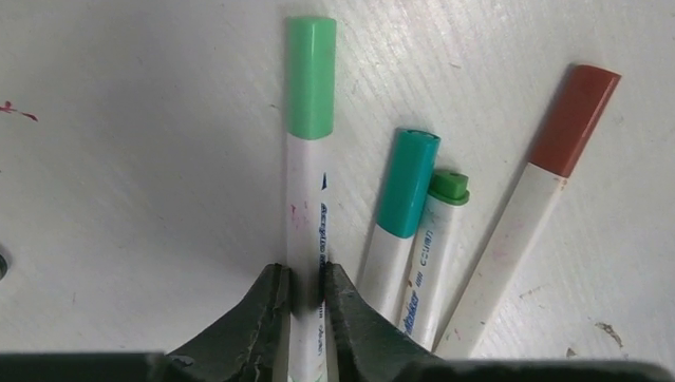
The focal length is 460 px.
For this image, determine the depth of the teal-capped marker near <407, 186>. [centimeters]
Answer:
13.6cm
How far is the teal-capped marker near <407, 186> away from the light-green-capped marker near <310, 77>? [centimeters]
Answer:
4.2cm
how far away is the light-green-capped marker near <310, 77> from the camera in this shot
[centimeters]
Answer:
12.3cm
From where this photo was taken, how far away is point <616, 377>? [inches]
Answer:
1.3in
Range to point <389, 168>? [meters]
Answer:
0.142m
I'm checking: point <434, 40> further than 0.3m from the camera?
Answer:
No
